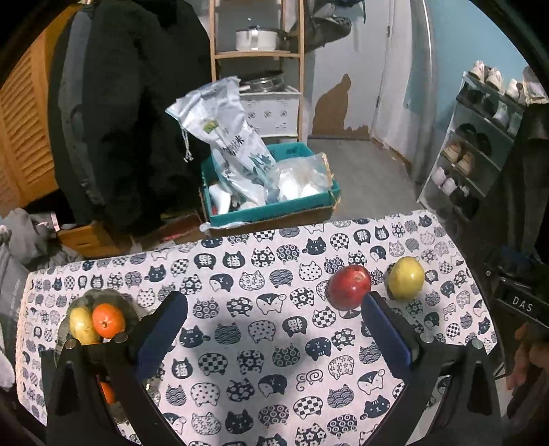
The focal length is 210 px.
<question>Where along the depth axis is the surface at column 267, row 179, counting from the camera in centimetres? Return JSON.</question>
<answer>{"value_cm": 54.2}</answer>
<question>Tell me how far into the scene the surface at column 448, row 192 sits, measured from the camera. [centimetres] Return JSON.</question>
<answer>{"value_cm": 82.6}</answer>
<question>Measure the surface at column 448, row 192 to the surface at column 373, row 258, straight line. [centimetres] Return JSON.</question>
<answer>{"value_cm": 90.2}</answer>
<question>distance the surface at column 267, row 179 and the surface at column 299, row 114
[centimetres] Return JSON.</question>
<answer>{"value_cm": 30.4}</answer>
<question>Which one is more in the foreground, the surface at column 189, row 212 or the surface at column 299, row 114? Return JSON.</question>
<answer>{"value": "surface at column 299, row 114"}</answer>
<question>Quick check: how far is the surface at column 182, row 387 from the surface at column 146, row 243 in centimetres? Return JSON.</question>
<answer>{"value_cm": 66.9}</answer>
